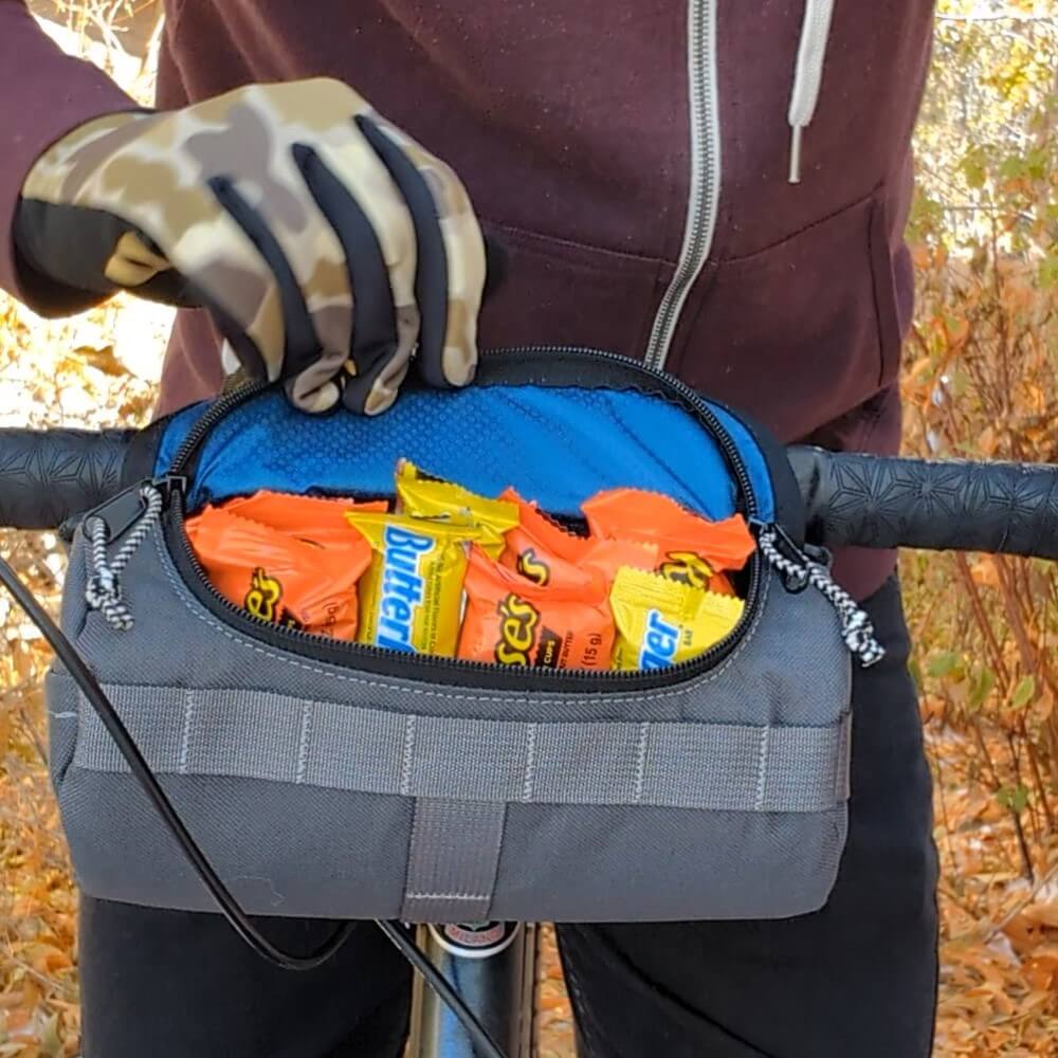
A ruler laid along the handlebar bag located at (x=454, y=730) would read about 25.4 centimetres.
Measured along its longest side, the webbing strap on bag located at (x=485, y=747) is about 24.3 centimetres.
The camouflage glove located at (x=272, y=237) measures 9.3 centimetres across.
Side to side, the width of the webbing strap on bag located at (x=485, y=747) is about 2.4 centimetres.
The 3D distance between the camouflage glove located at (x=272, y=237) and the handlebar bag located at (x=454, y=730) comes to 16.0 centimetres.
To fit around the orange candy wrapper located at (x=283, y=570), the fingers should spread 5.8 centimetres.
Side to side, the width of the yellow candy wrapper located at (x=412, y=583) is about 3.4 centimetres.
The distance of the yellow candy wrapper located at (x=412, y=583) from the webbing strap on bag located at (x=485, y=747) is about 6.0 centimetres.
